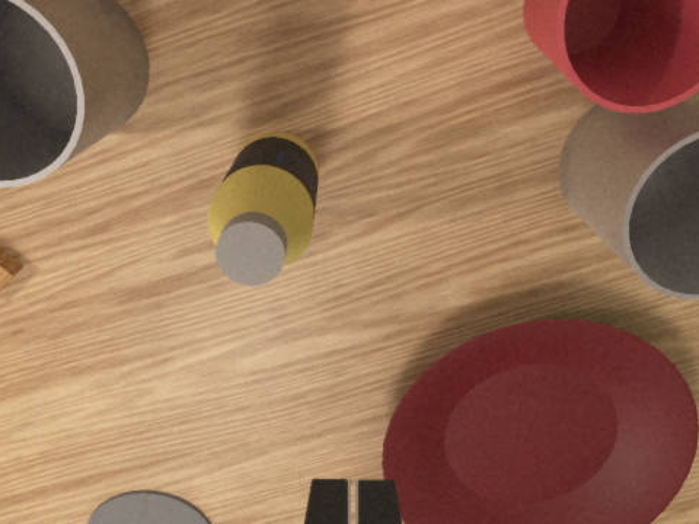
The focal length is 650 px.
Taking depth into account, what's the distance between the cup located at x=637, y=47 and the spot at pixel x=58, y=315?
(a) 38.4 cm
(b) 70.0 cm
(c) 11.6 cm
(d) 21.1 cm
a
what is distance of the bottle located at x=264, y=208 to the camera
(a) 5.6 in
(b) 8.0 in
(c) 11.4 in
c
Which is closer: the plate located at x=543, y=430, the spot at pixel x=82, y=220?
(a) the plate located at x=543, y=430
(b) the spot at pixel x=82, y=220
b
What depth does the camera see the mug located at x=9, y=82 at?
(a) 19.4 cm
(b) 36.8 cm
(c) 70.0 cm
b
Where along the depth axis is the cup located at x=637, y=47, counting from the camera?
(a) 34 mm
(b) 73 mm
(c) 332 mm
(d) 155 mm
c
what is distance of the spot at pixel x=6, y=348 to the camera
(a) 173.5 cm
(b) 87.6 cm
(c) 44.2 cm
c
